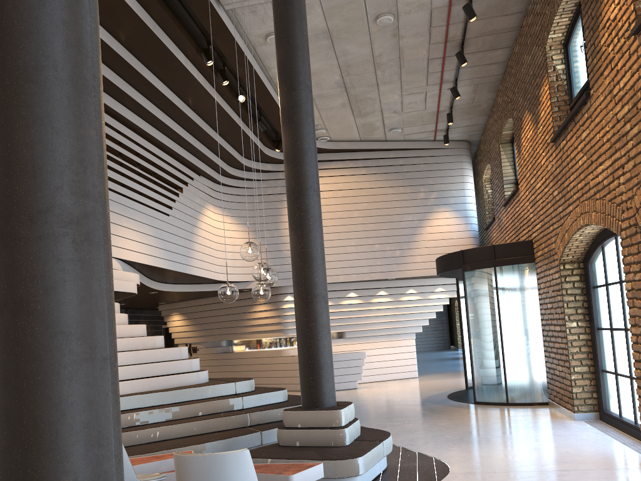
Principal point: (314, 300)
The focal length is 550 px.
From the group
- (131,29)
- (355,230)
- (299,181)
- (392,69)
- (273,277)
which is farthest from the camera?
(355,230)

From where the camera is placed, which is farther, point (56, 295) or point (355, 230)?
point (355, 230)

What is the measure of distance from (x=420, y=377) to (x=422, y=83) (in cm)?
806

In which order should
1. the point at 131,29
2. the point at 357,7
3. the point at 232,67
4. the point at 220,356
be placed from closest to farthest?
the point at 131,29, the point at 357,7, the point at 232,67, the point at 220,356

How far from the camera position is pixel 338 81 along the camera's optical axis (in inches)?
408

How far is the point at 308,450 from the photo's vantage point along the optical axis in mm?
5415

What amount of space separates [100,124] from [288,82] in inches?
184

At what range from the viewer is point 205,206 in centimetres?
1255

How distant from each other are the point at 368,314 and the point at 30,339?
536 inches

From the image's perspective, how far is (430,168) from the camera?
46.4 ft

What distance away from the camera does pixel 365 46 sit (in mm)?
9141

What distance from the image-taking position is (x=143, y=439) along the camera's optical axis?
6.29 meters

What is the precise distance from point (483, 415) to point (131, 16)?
299 inches

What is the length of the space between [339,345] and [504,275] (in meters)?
6.53

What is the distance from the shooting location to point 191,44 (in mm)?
8345

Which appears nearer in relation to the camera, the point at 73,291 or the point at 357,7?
the point at 73,291

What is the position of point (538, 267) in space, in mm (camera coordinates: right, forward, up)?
(3722, 9148, 538)

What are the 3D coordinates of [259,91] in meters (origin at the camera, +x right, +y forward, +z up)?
(-1.00, 10.09, 3.81)

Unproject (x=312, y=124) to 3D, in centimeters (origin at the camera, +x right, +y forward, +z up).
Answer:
(-2, 603, 192)

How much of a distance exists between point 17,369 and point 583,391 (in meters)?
7.79

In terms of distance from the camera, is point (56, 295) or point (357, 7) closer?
point (56, 295)

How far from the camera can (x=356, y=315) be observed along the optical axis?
14834 mm

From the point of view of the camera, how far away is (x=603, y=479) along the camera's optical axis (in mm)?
4929
